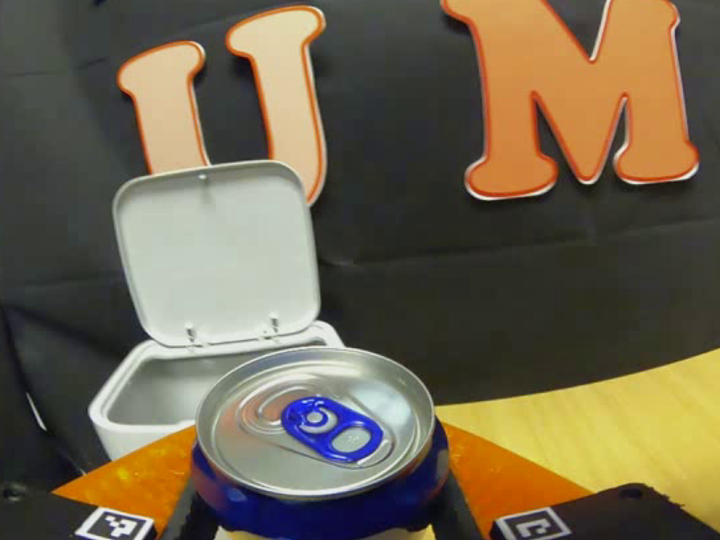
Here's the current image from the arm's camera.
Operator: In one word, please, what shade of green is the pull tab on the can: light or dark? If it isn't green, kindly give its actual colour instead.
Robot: Blue
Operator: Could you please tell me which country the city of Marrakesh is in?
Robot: It's in Morocco
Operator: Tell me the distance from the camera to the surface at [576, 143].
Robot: 19.3 in
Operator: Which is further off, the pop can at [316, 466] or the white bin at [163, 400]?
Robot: the white bin
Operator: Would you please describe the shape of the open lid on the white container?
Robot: The lid is roughly square with rounded corners.
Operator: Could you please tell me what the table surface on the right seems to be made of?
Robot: It seems to be made of light-coloured wood.
